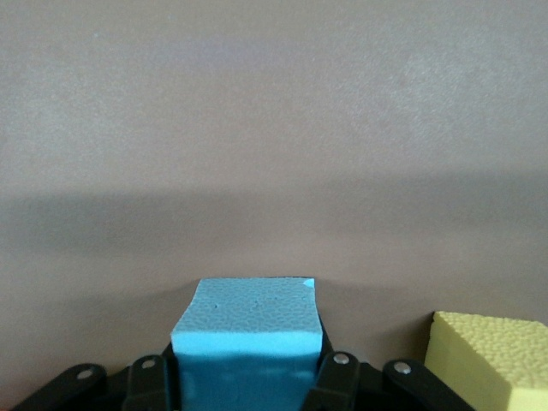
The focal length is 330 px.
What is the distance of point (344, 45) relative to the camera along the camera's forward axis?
0.16m

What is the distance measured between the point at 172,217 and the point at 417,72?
14.0 cm

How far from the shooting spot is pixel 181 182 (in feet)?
0.54

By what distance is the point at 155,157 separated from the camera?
16.3 cm

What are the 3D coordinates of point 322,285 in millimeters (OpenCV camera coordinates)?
(25, 42, 176)

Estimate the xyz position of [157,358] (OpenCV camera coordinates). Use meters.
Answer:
(-0.041, 0.053, 0.114)

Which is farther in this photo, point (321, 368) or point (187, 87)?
point (187, 87)

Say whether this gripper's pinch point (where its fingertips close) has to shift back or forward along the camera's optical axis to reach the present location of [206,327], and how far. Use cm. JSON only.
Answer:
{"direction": "back", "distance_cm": 4.3}

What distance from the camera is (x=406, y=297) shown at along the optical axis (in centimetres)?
17.8

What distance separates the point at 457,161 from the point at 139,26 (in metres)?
0.17

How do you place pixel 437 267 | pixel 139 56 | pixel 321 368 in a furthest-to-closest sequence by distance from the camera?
pixel 437 267, pixel 139 56, pixel 321 368

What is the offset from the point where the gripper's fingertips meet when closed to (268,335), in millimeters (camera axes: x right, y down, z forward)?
(8, -15, -47)

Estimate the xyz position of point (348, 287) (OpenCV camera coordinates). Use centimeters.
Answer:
(3.8, 4.3, 17.6)

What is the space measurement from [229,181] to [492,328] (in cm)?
15.5

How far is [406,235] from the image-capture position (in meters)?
0.17

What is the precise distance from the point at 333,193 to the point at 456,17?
0.10 m

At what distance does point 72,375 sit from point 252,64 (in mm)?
142

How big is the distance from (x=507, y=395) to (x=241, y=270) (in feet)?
0.41

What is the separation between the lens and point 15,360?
181 mm

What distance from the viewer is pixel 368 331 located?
7.14 inches

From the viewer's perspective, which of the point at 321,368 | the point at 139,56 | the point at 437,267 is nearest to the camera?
the point at 321,368

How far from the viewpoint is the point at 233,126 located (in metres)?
0.16

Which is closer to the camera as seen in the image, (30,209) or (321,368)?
(321,368)

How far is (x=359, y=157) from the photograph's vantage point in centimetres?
16.5

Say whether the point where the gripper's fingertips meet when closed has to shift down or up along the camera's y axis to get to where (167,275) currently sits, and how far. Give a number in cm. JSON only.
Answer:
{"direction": "up", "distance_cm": 2.4}

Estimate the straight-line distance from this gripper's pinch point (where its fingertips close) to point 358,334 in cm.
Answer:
6.0
